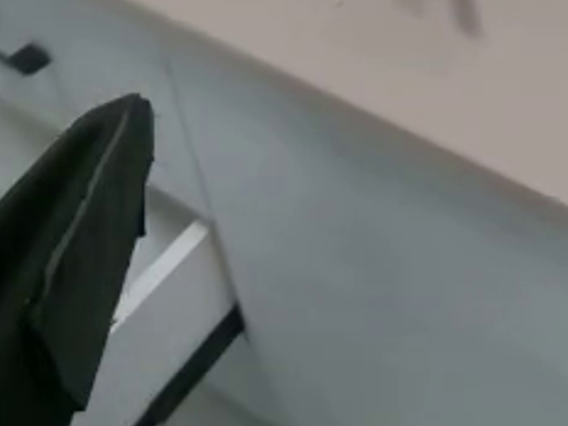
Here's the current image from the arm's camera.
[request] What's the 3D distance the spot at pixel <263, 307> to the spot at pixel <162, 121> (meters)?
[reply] 0.242 meters
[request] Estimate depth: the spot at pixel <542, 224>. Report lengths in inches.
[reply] 15.9 inches
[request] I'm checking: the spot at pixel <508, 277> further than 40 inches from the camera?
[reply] no
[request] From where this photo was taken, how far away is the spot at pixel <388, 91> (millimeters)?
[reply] 424 millimeters
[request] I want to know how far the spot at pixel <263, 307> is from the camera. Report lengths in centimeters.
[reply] 77.2 centimeters
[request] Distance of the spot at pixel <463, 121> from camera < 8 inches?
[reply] no
